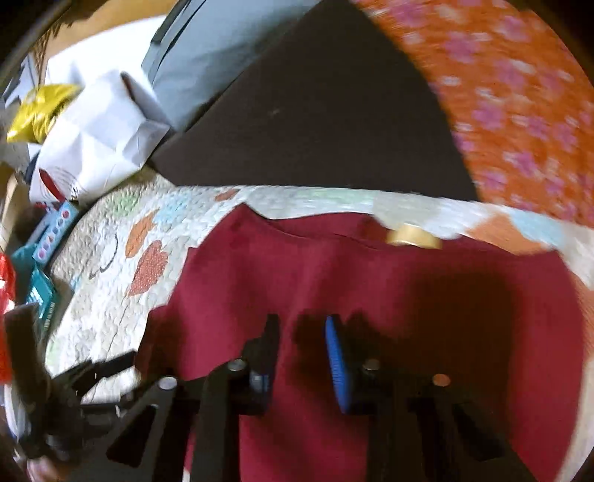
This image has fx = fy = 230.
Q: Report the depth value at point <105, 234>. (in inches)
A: 16.5
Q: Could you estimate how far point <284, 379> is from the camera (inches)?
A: 4.8
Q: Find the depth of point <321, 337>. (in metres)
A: 0.133
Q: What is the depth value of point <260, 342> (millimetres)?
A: 93
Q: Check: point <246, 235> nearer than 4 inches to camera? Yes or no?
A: no
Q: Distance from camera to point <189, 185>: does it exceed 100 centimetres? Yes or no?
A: no
